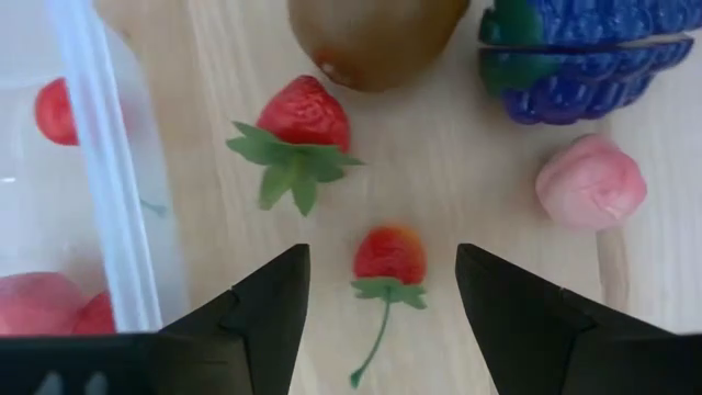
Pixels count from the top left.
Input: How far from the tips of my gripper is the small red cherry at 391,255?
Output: The small red cherry at 391,255 sits 1.2cm from the gripper's fingertips.
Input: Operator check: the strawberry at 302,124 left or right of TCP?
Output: Relative to the gripper, the strawberry at 302,124 is on the left.
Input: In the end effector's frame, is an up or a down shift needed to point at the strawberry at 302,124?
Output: For pointing at the strawberry at 302,124, the required vertical shift in the gripper's own frame is up.
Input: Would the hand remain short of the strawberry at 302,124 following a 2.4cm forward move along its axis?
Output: no
